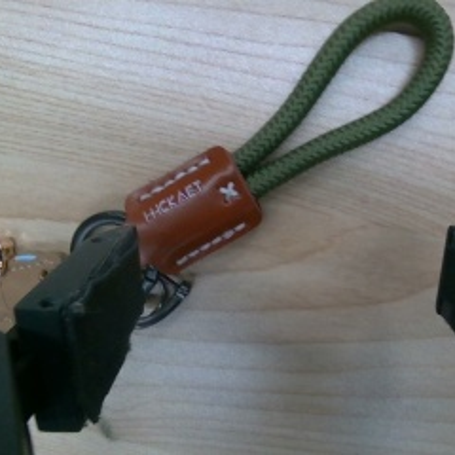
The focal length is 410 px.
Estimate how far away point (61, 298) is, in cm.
6.5
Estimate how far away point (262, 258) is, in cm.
12.4
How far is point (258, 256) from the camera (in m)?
0.124
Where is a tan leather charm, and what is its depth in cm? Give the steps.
Pixel: (194, 209)
Edges: (167, 175), (210, 251)
Apparent size = √((210 − 167)² + (251 − 175)²) = 87 px
Physical size ≈ 2.4 cm
Distance from the camera = focal length × physical size ÷ apparent size = 410 × 2.4 ÷ 87 = 11.3 cm
